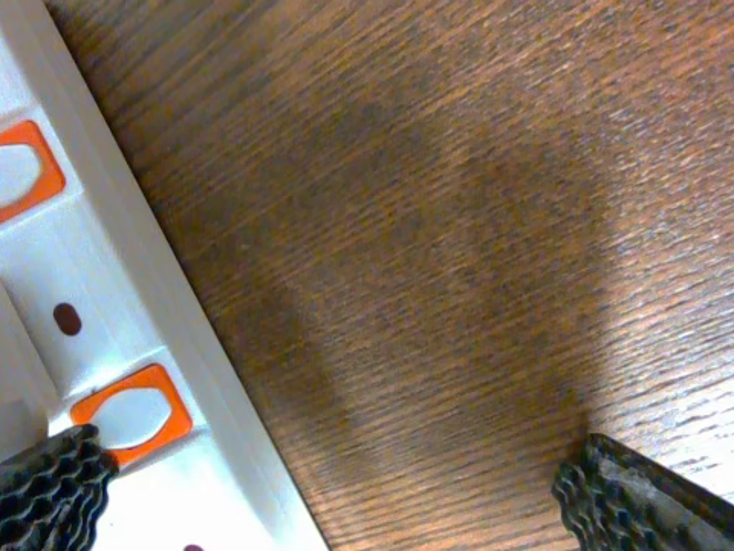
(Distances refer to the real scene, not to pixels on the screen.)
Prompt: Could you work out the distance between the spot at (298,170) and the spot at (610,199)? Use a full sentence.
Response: The spot at (298,170) and the spot at (610,199) sit about 6.0 centimeters from each other.

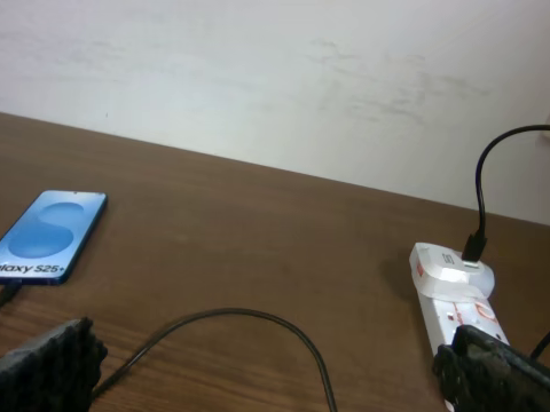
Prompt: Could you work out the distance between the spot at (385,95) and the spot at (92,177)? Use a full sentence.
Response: The spot at (385,95) and the spot at (92,177) sit about 43.7 centimeters from each other.

